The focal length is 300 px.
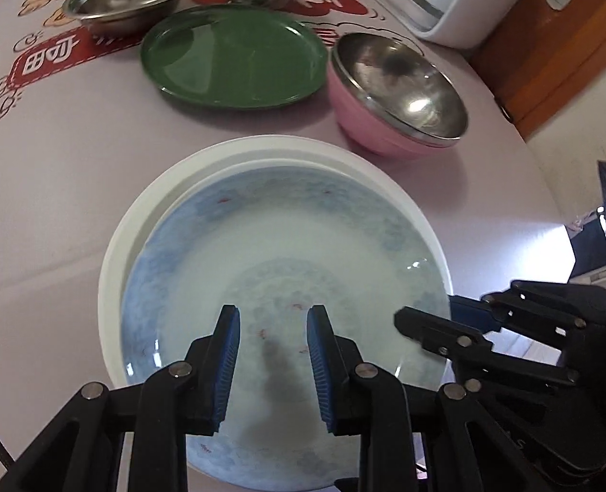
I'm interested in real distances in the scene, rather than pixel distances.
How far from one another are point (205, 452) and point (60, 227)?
167 mm

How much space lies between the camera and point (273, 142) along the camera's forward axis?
191 millimetres

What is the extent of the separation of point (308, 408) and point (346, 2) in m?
0.517

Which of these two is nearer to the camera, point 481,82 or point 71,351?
point 71,351

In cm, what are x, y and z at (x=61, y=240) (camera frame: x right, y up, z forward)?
(-15.7, 0.3, 14.6)

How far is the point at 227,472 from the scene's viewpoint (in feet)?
0.366

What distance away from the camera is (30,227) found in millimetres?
140

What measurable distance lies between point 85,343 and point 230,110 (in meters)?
0.200

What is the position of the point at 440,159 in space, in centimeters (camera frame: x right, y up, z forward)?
(14.1, 8.6, 26.7)

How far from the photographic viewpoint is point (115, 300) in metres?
0.131

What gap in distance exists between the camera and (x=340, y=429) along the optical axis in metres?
0.067

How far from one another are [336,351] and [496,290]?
0.762ft

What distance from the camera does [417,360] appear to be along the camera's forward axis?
15.1cm

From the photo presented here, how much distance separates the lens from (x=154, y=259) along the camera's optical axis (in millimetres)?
137

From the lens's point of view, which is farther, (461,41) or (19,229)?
(461,41)

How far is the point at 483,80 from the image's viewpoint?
41.0cm

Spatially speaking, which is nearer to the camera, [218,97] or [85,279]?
[85,279]
